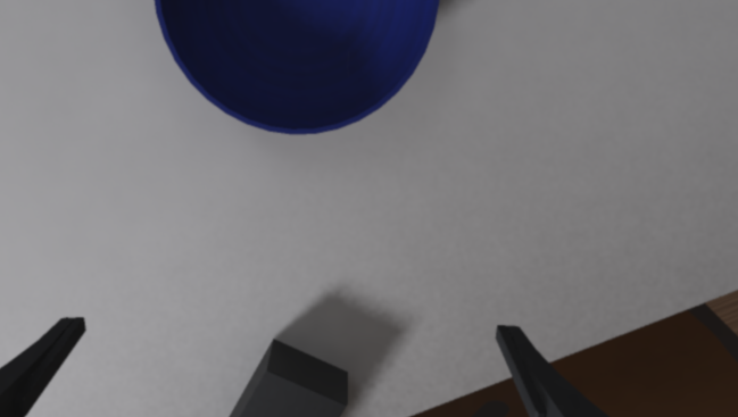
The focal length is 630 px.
[request] Please report the distance between the lens and the bowl at x=297, y=28.
A) 10 inches
B) 20 inches
C) 14 inches
D) 7 inches
[reply] C
[request] Please report the distance between the lens and the spot at pixel x=223, y=13.
A) 14 inches
B) 9 inches
C) 35 inches
D) 22 inches
[reply] A
[request] Please report the distance between the lens and the spot at pixel x=251, y=159.
A) 15 inches
B) 27 inches
[reply] A
[request] Please report the distance between the lens and the spot at pixel x=429, y=248.
A) 28 inches
B) 83 inches
C) 48 inches
D) 16 inches
[reply] D
[request] Please report the distance between the lens and the spot at pixel x=168, y=247.
A) 9 inches
B) 16 inches
[reply] B
